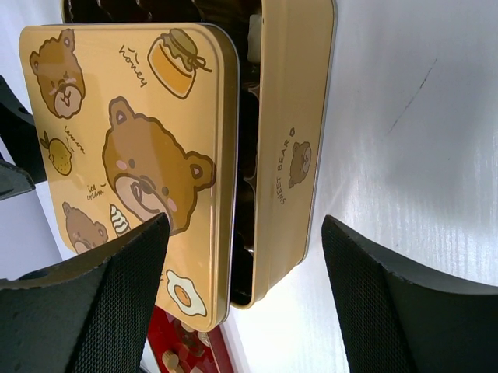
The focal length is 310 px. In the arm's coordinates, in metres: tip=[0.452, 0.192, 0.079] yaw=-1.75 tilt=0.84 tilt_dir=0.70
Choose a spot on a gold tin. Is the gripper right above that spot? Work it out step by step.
Gold tin: at (289, 155)
Going straight down, the gripper lands at: (253, 218)
Offset right in the image ~ 0.008 m
Offset up in the image ~ 0.031 m
Image right, in the arm's axes = (cos(yaw), sin(yaw)) = (cos(-1.75), sin(-1.75)) = (-0.178, -0.984)
Image up, in the arm's axes = (-sin(yaw), cos(yaw)) = (0.984, -0.178)
Move = offset right * image right + offset up * image up = 0.008 * (-0.178, -0.984) + 0.031 * (0.984, -0.178) = (0.029, -0.013) m
New position = tip + move = (0.452, 0.192) + (0.029, -0.013) = (0.481, 0.179) m
Length of the move = sqrt(0.029**2 + (-0.013)**2) = 0.032 m
Lined up (within 0.02 m)? 0.032 >= 0.02, so no
